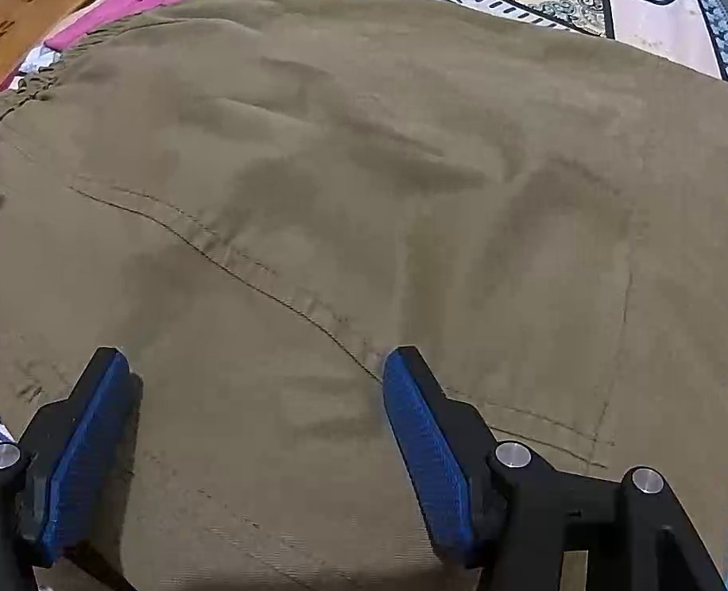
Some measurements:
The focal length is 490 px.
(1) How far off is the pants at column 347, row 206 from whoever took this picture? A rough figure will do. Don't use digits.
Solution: Fifteen centimetres
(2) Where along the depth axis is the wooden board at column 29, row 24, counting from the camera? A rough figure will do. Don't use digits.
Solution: Fifty-one centimetres
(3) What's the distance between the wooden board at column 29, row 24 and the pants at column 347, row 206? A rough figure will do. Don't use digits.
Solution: Seventy centimetres
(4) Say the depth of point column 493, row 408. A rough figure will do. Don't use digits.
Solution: Twelve centimetres
